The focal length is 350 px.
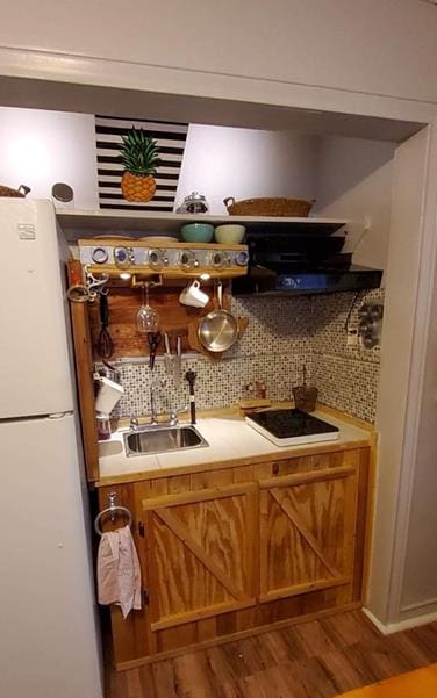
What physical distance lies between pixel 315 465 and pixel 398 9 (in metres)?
1.69

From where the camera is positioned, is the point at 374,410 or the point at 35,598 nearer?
the point at 35,598

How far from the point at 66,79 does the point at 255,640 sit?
89.0 inches

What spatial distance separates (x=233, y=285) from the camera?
2040 millimetres

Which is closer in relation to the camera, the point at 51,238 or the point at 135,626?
the point at 51,238

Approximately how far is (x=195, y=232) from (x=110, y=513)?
1253mm

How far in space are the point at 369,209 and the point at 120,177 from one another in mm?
1201

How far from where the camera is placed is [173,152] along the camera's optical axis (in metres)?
1.74

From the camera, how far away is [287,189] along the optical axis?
2158mm

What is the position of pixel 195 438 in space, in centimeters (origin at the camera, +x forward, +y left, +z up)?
(180, 12, -47)

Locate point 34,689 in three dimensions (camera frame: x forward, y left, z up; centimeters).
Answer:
(105, 60, -111)

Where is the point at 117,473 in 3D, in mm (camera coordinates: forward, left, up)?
(1327, 394, -488)

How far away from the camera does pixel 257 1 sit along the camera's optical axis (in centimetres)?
113

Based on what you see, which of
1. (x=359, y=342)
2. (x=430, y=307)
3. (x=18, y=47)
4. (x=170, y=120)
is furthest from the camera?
(x=359, y=342)

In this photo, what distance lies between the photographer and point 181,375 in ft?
6.53

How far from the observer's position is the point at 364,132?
1.42 m

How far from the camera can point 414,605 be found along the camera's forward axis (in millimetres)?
1677

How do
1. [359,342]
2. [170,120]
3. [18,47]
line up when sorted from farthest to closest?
[359,342] > [170,120] > [18,47]

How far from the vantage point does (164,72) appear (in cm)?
107

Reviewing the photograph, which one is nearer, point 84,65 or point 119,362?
point 84,65

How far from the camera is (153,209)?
6.04ft

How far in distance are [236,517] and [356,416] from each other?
82 cm

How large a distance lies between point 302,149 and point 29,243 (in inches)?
69.1
